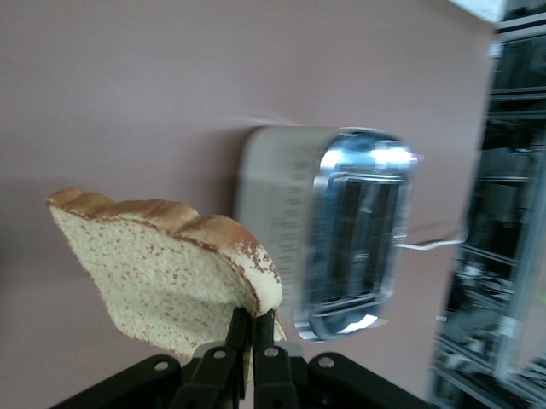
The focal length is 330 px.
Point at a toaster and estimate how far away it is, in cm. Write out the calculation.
Position in the image: (322, 195)
Edge pixels: (303, 337), (333, 128)
Size in the image = √((333 - 303)² + (337 - 128)²) = 211 px
Actual size ≈ 23.1 cm
Distance = focal length · actual size / size in the image = 330 · 23.1 / 211 = 36.1 cm
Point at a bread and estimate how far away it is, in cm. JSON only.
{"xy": [171, 270], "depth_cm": 15.7}
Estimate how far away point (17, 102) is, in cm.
32.3
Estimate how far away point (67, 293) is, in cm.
38.3
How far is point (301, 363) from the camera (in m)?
0.117
